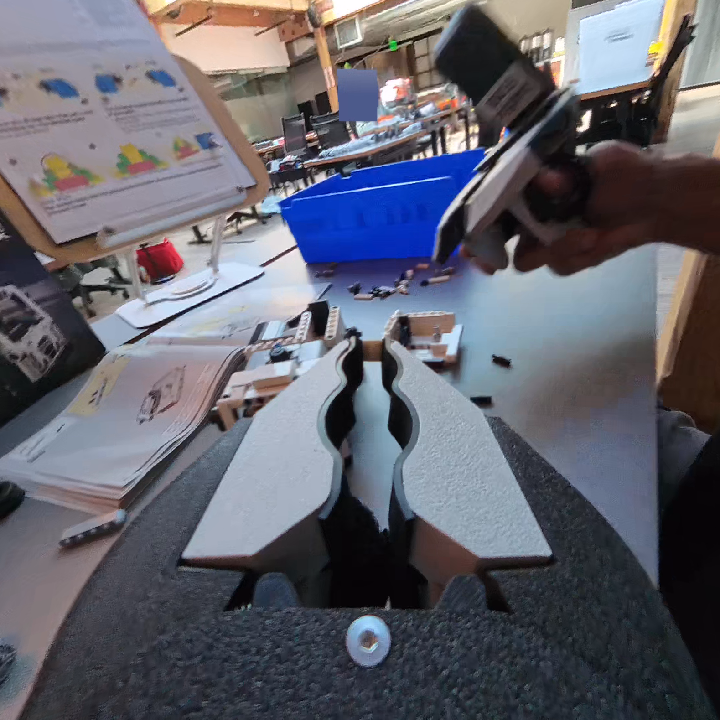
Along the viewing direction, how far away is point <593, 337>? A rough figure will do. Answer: About 0.30 m
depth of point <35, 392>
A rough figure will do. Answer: About 0.43 m
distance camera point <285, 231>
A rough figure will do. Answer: About 0.91 m
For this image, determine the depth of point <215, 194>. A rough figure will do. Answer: About 0.55 m
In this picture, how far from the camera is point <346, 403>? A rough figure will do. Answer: About 0.11 m
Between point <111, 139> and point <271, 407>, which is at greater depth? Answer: Point <111, 139>
